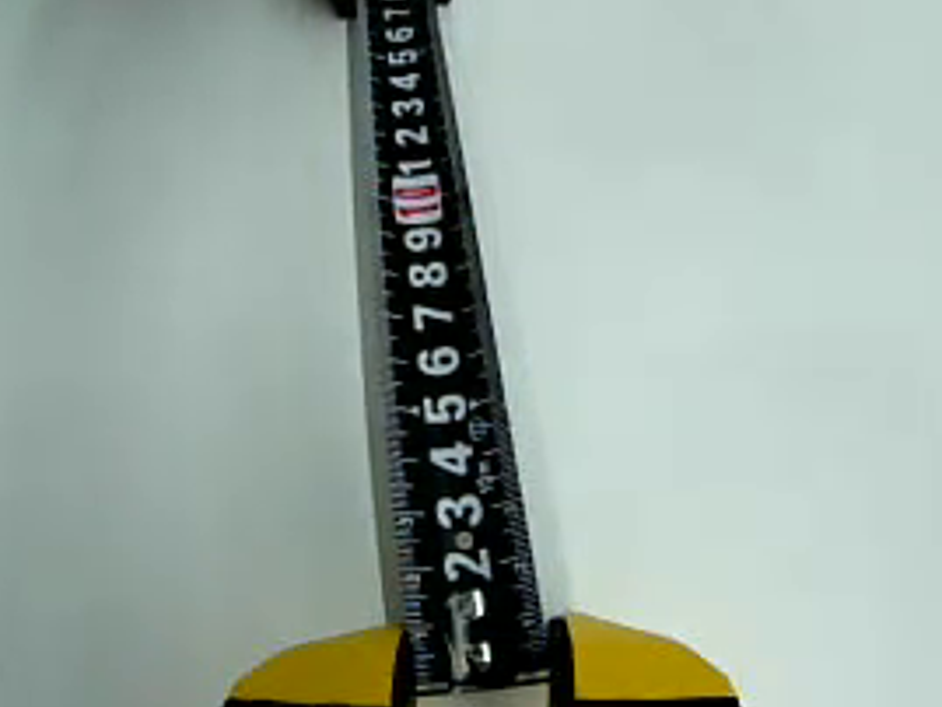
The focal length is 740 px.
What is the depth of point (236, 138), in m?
0.191
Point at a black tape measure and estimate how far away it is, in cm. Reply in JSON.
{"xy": [471, 614], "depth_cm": 11.4}
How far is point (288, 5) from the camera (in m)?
0.219
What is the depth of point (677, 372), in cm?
15.0
